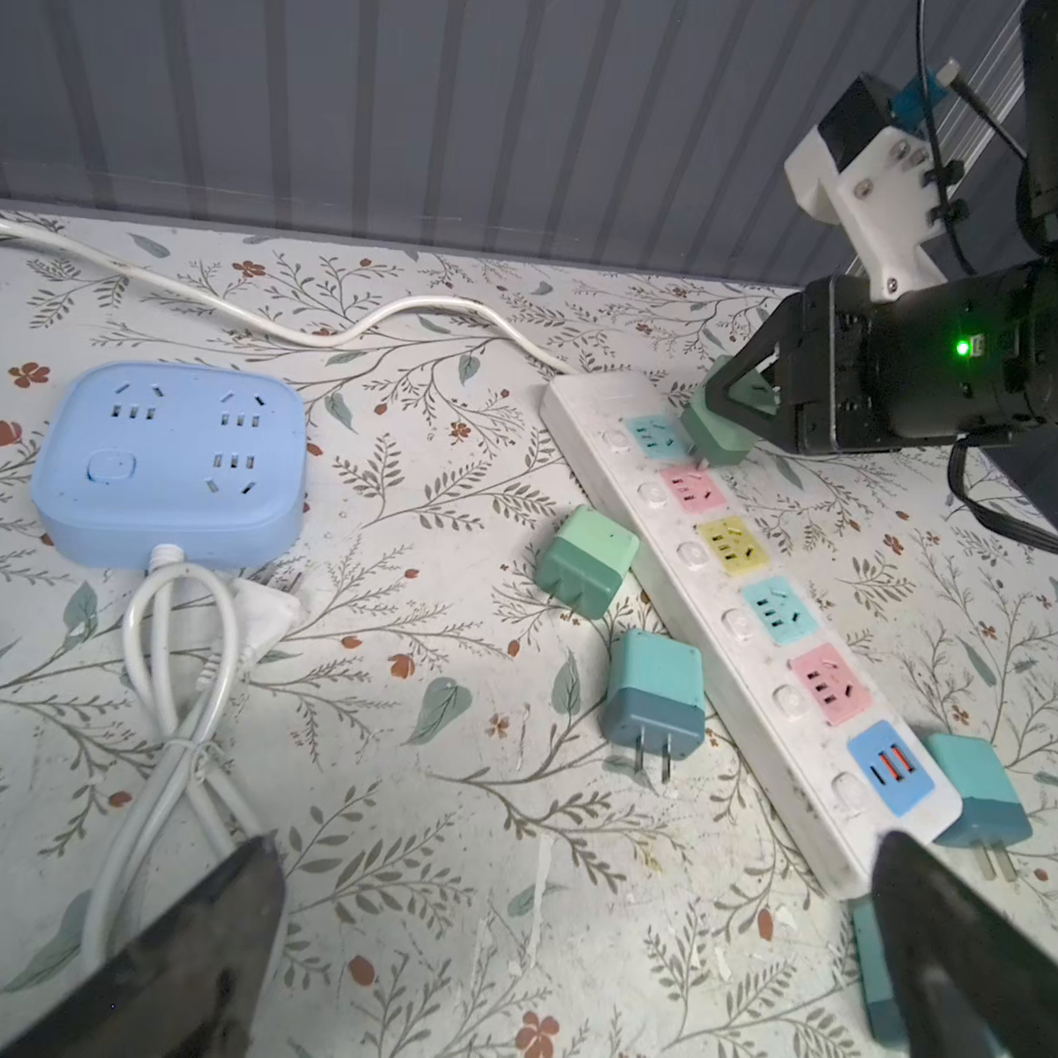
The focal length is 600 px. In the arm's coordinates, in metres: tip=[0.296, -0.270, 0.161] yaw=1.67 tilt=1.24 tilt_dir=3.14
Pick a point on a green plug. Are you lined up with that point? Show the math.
Green plug: pixel (717, 433)
Spot straight below the gripper: (438, 1009)
Offset right in the picture ≈ 0.113 m
Offset up in the picture ≈ 0.245 m
Picture right, in the arm's axes = (cos(yaw), sin(yaw)) = (cos(1.67), sin(1.67)) = (-0.099, 0.995)
Picture up, in the arm's axes = (-sin(yaw), cos(yaw)) = (-0.995, -0.099)
Move = offset right × picture right + offset up × picture up = 0.113 × (-0.099, 0.995) + 0.245 × (-0.995, -0.099) = (-0.255, 0.088) m
Goal = tip + move = (0.296, -0.270) + (-0.255, 0.088) = (0.041, -0.182) m
Length of the move = √((-0.255)² + 0.088²) = 0.270 m
Lined up (within 0.02 m)? 0.270 ≥ 0.02, so no
